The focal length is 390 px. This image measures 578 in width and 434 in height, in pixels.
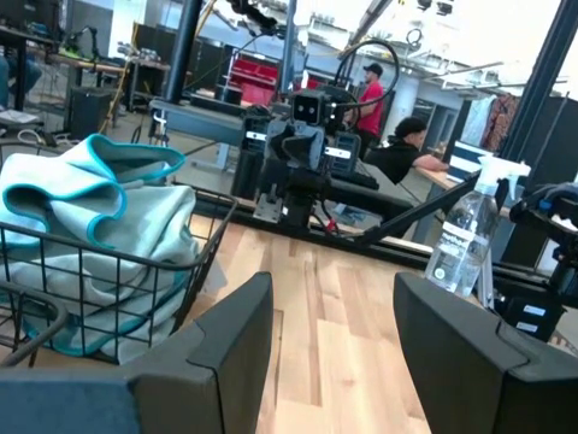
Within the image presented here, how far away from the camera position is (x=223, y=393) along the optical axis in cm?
6.0

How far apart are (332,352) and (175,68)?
0.971 metres

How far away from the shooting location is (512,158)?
71.2 cm

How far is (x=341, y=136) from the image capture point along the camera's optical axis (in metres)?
0.583

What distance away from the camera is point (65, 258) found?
1.005 feet

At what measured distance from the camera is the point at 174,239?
0.361 metres

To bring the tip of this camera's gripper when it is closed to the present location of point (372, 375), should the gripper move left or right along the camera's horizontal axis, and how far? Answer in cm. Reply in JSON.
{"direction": "right", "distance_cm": 7.9}

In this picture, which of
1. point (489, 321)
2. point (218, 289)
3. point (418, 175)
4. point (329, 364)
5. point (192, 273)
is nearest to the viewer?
point (489, 321)

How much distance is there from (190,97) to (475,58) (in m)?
4.566

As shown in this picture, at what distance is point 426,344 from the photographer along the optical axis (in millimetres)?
83

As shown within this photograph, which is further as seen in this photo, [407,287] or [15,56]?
[15,56]

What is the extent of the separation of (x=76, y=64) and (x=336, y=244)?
198.51 inches

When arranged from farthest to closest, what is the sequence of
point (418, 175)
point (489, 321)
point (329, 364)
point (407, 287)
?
point (418, 175), point (329, 364), point (407, 287), point (489, 321)

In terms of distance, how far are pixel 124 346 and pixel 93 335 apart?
2.8cm

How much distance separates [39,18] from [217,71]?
1846 millimetres

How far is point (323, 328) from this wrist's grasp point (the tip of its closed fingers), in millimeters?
401

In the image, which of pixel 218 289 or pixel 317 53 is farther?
pixel 317 53

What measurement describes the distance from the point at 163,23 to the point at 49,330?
572.5cm

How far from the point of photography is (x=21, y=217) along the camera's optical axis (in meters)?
0.317

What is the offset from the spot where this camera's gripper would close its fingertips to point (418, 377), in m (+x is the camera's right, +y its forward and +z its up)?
(0.016, -0.022, -0.016)

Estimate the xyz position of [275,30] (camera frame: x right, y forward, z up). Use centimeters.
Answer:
(-4.6, 133.7, 63.7)

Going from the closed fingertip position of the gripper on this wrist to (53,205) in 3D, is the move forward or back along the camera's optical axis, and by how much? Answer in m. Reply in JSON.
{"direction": "forward", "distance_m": 0.224}

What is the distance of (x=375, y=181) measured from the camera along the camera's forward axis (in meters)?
1.156

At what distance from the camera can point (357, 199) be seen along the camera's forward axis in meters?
1.132

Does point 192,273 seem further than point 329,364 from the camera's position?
No

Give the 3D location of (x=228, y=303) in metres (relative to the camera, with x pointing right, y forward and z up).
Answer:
(-0.013, 0.083, -0.018)

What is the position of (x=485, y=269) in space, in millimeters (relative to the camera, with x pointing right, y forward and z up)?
(369, 715, -98)
